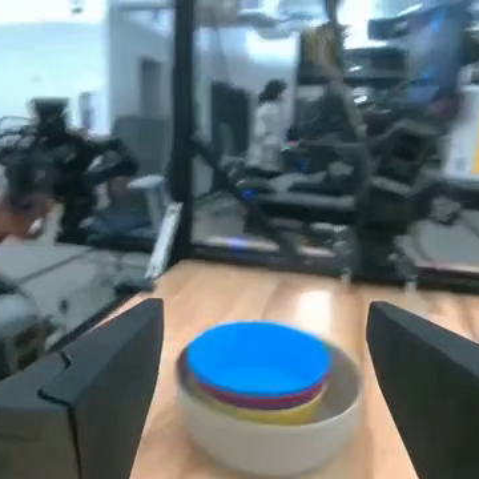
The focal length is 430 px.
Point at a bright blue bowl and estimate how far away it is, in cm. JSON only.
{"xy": [256, 359], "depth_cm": 39.5}
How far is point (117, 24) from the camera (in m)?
3.643
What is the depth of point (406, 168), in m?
0.567
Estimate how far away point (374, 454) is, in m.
0.348
